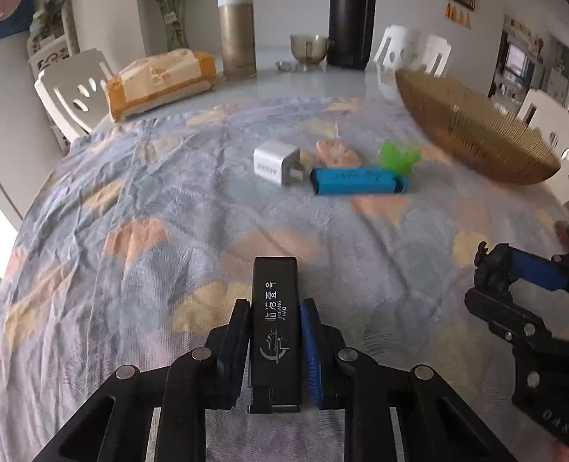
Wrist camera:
Compute the depth of the spot at (x=211, y=378) in camera coordinates.
a: 4.4 inches b: 2.6 inches
Answer: b
how far between the spot at (x=283, y=289) and the spot at (x=72, y=115)
a: 129.2 inches b: 74.6 inches c: 24.9 inches d: 43.1 inches
Answer: c
For the spot at (x=358, y=128) and the spot at (x=72, y=115), whose distance to the camera is larger?
a: the spot at (x=72, y=115) b: the spot at (x=358, y=128)
Answer: a
Depth reading at the spot at (x=283, y=289)?
a: 8.8 inches b: 4.8 inches c: 16.4 inches
Answer: b
Relative to the spot at (x=293, y=286), how far back does the spot at (x=286, y=193) sit?
a: 0.9 inches b: 2.9 inches c: 1.6 inches
Answer: b
Could you work out the distance between the spot at (x=293, y=286) and the spot at (x=211, y=378)?
a: 1.2 inches b: 2.5 inches
Answer: b
The spot at (x=358, y=128) and the spot at (x=214, y=415): distance?
a: 22.5 inches b: 12.2 inches
Answer: b
